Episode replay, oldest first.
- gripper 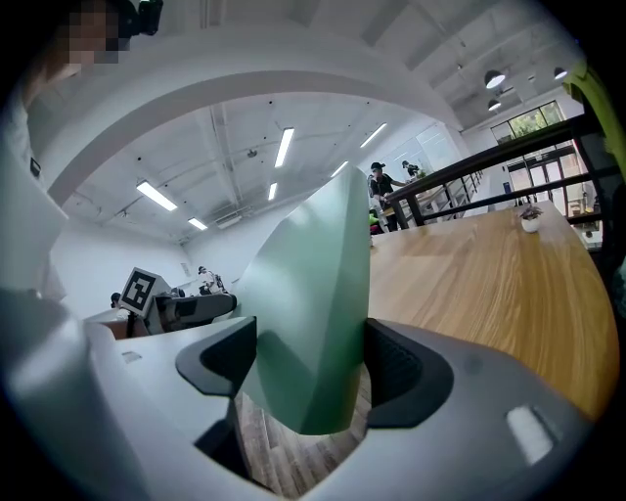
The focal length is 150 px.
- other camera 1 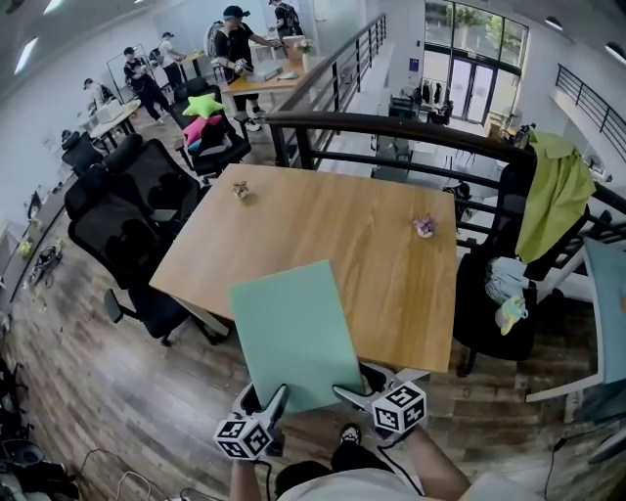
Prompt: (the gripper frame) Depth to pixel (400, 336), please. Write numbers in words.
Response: Seven centimetres.

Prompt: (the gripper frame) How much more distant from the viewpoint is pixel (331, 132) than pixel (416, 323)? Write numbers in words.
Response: Three hundred seventy-seven centimetres.

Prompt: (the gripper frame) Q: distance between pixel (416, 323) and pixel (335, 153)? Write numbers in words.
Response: Six hundred eighty-four centimetres.

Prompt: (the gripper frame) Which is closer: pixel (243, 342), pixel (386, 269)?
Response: Pixel (243, 342).

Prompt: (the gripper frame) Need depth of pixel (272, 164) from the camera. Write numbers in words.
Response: Four hundred thirty-five centimetres.

